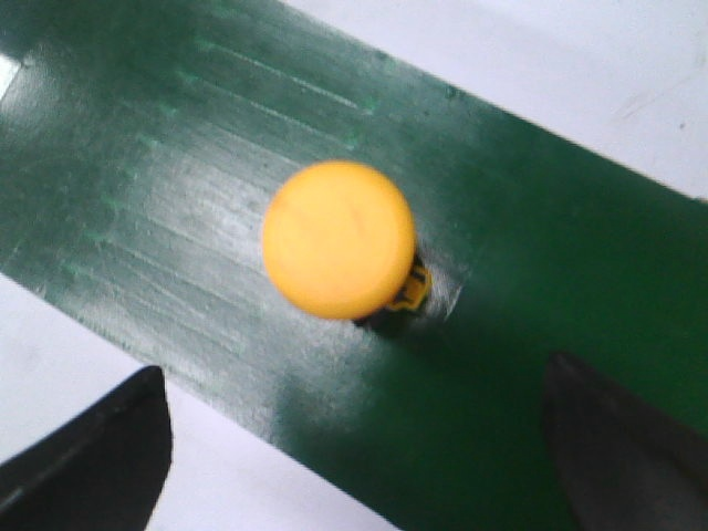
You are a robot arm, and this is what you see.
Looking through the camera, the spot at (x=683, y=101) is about 0.269 meters away.
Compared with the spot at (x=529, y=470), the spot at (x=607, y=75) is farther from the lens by 0.087 meters.
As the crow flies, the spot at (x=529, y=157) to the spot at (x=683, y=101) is 0.125 meters.
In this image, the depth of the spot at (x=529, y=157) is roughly 0.201 meters.
